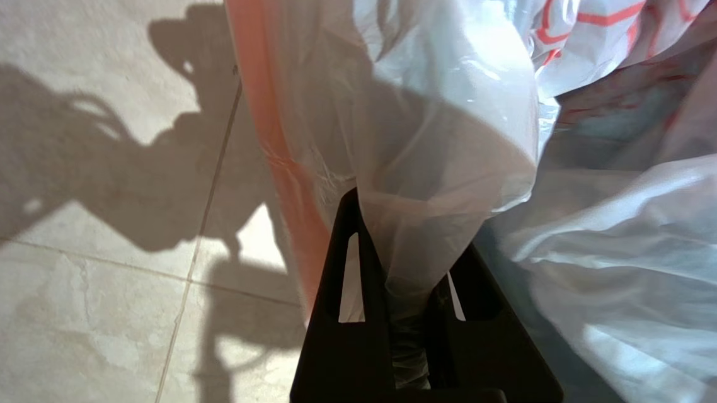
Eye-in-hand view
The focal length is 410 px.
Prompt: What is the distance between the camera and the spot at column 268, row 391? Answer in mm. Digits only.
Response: 411

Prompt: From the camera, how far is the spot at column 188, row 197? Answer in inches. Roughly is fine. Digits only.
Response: 14

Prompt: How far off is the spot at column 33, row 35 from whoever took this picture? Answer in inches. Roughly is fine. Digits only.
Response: 12

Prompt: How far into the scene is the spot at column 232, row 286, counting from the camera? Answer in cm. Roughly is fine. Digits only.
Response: 38

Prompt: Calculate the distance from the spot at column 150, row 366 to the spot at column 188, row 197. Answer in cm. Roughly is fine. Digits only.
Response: 17

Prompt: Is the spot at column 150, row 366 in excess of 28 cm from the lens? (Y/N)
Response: Y

